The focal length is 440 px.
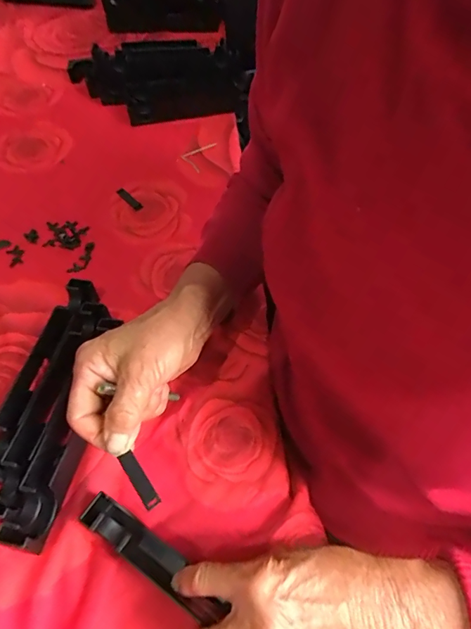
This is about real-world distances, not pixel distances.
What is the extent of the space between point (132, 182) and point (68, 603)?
1.501 ft

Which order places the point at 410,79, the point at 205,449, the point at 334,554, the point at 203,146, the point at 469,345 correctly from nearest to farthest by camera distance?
the point at 410,79 → the point at 469,345 → the point at 334,554 → the point at 205,449 → the point at 203,146

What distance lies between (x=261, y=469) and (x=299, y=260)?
0.590ft

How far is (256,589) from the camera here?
0.783 ft

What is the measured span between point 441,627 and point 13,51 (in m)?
0.97

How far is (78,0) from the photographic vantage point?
0.85 meters

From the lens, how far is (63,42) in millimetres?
798

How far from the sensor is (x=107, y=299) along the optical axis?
46.7 centimetres

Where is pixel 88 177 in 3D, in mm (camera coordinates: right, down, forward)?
(-192, -178, 579)

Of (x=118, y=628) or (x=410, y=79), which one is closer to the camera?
(x=410, y=79)

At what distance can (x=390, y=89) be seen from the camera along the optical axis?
18.5 cm

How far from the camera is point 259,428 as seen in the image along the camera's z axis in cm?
38.1

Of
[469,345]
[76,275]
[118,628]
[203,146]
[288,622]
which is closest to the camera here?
[469,345]

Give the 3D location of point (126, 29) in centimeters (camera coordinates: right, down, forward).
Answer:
(-19.2, -50.5, 78.5)

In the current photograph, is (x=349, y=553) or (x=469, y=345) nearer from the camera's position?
(x=469, y=345)

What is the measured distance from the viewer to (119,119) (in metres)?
0.66

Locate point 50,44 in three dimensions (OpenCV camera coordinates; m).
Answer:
(-0.327, -0.476, 0.782)

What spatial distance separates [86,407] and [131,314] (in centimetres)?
18.4

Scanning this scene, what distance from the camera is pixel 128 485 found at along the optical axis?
13.84 inches

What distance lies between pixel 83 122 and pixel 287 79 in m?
0.51

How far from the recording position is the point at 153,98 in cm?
64.7

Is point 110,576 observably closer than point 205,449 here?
Yes

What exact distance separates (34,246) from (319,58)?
0.41 metres
